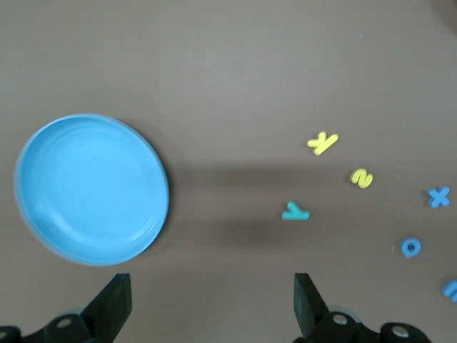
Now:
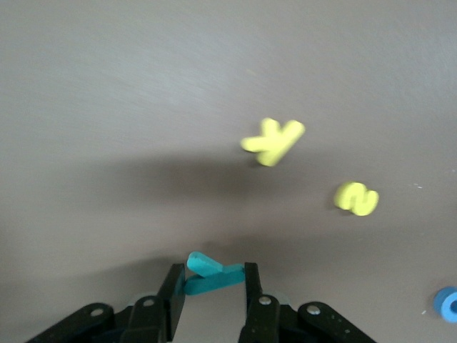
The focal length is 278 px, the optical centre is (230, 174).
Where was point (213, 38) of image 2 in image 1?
[301, 90]
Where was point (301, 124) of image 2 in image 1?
[338, 136]
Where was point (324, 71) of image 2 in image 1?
[354, 111]
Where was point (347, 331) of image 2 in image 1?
on the gripper
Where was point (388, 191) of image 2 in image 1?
[380, 177]
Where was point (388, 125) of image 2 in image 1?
[385, 142]
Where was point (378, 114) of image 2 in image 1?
[380, 136]
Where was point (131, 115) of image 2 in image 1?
[257, 121]
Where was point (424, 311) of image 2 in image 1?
[392, 248]
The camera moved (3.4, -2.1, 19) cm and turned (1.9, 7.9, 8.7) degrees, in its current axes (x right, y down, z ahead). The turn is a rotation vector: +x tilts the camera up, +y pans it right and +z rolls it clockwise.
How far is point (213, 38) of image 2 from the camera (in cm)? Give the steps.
In image 1: (301, 90)
Lens distortion: small
Corrected for the turn = (301, 90) rotated by (-1.9, -7.9, -8.7) degrees = (249, 95)
Shift in y = 95 - 38 = 57 px
Pixels from centre = 95 - 174 = -79 px
Depth = (focal length * move down - pixels from centre * move ahead) / shift = (278 * (-2.1) - (-79) * 19) / 57 = (-583.8 - (-1501)) / 57 = 917.2 / 57 = 16.1 cm
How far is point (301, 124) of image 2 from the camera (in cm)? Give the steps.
In image 1: (338, 136)
Lens distortion: small
Corrected for the turn = (338, 136) rotated by (-1.9, -7.9, -8.7) degrees = (290, 134)
Shift in x = 290 - 301 = -11 px
Pixels from centre = 290 - 230 = 60 px
Depth = (focal length * move right - pixels from centre * move ahead) / shift = (278 * 3.4 - 60 * 19) / (-11) = (945.2 - 1140) / (-11) = -194.8 / (-11) = 17.7 cm
